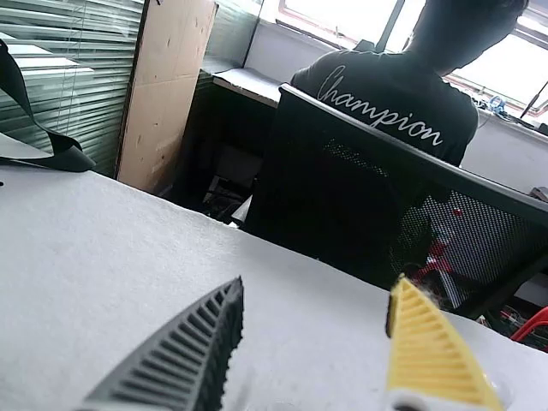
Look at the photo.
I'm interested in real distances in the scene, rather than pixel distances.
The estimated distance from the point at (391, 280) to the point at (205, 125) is 136.4 cm.
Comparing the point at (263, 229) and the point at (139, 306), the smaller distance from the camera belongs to the point at (139, 306).
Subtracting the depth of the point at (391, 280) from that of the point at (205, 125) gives 116.7 cm.
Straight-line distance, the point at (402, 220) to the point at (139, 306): 36.2 cm.
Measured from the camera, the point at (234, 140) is 207.3 cm away.
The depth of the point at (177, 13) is 103.9 cm.
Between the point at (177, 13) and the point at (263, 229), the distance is 71.5 cm.
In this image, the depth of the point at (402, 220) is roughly 54.0 cm.
